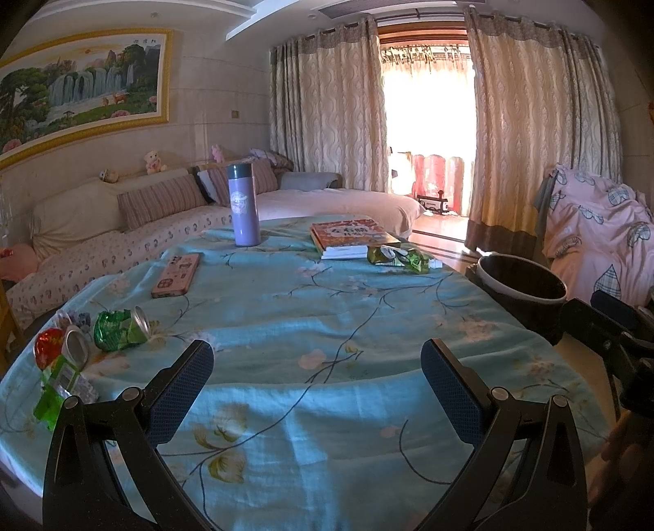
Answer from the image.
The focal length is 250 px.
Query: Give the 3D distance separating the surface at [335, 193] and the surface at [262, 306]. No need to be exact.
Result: approx. 6 feet
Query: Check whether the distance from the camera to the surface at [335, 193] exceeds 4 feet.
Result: yes
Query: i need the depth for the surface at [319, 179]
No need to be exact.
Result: approx. 7 feet
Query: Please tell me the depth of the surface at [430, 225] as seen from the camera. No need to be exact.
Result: approx. 8 feet
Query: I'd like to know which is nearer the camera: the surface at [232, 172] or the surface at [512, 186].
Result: the surface at [232, 172]
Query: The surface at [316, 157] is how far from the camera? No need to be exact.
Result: approx. 8 feet
